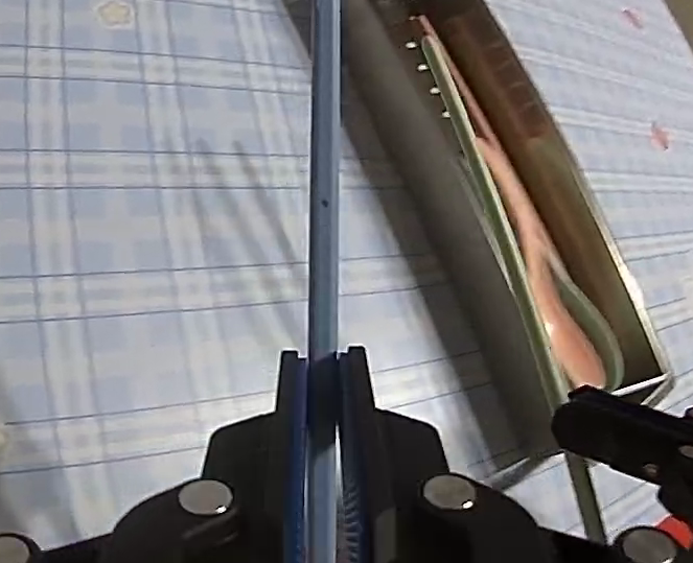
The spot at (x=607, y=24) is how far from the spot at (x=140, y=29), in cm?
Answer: 45.1 cm.
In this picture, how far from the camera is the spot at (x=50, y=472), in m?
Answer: 0.189 m.
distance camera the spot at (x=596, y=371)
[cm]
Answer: 30.5 cm.
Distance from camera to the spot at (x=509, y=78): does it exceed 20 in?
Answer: No.
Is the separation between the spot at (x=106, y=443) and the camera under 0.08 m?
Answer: No.
